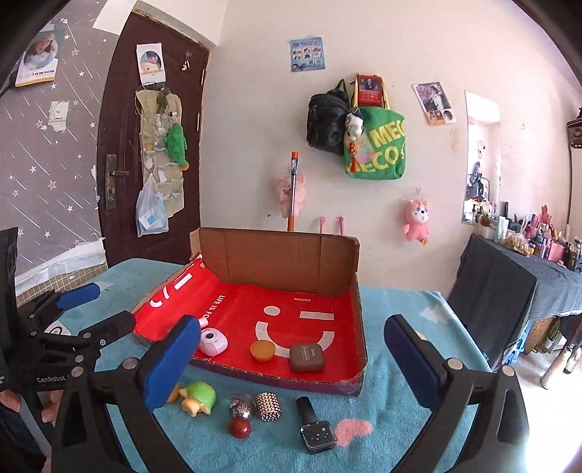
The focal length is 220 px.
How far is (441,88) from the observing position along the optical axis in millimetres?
834

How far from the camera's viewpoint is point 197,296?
0.436 meters

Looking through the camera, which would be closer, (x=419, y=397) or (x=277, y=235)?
(x=419, y=397)

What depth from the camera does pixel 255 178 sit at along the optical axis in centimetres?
132.7

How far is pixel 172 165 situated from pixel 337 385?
1.316 m

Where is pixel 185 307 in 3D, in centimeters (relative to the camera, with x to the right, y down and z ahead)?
(-21.0, 10.8, 39.6)

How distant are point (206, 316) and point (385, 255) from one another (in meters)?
1.156

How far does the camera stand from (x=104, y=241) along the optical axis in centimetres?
73.6

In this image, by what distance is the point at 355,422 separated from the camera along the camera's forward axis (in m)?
0.203

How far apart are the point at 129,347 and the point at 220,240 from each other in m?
0.302

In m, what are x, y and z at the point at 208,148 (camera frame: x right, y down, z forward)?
(-0.572, -0.714, 1.331)

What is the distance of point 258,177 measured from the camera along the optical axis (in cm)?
132.2

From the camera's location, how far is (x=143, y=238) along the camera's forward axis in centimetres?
100.9

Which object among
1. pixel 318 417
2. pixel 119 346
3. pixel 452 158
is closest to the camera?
pixel 318 417

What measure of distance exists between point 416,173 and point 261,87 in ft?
3.520

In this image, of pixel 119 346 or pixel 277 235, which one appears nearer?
pixel 119 346

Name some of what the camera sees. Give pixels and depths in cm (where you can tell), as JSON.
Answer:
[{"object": "red ball", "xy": [239, 428], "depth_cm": 18.1}, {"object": "dark-draped table", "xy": [509, 291]}, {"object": "brown case", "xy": [306, 358], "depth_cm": 28.9}, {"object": "black nail polish bottle", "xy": [315, 424], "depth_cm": 19.1}, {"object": "dark door", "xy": [120, 163], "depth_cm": 76.4}, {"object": "studded cylinder", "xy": [268, 406], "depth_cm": 20.9}]

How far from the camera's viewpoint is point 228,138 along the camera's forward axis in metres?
1.277
